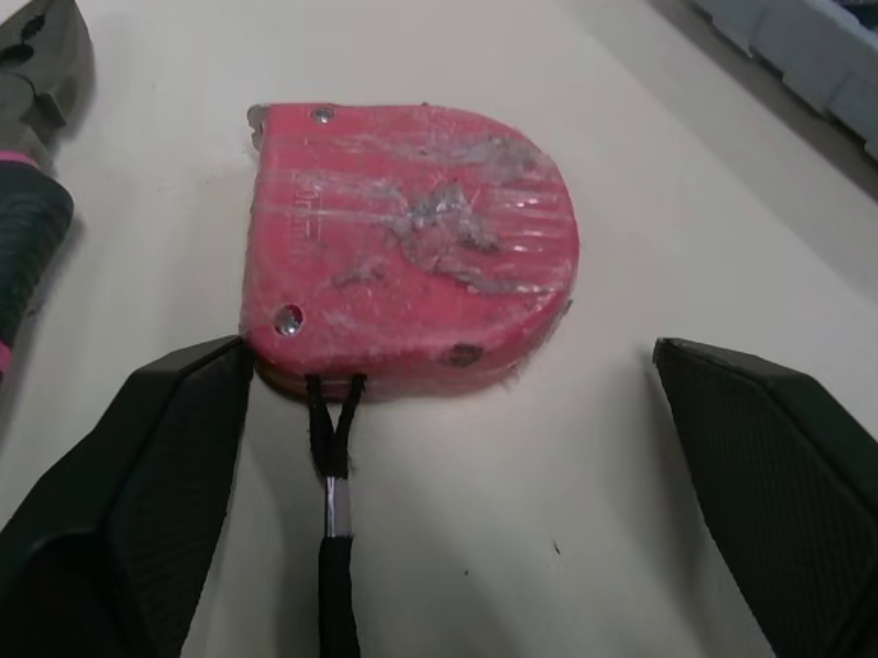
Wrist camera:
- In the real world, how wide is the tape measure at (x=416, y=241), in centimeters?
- 5.4 cm
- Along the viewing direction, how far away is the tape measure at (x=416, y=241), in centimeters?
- 9.8 cm
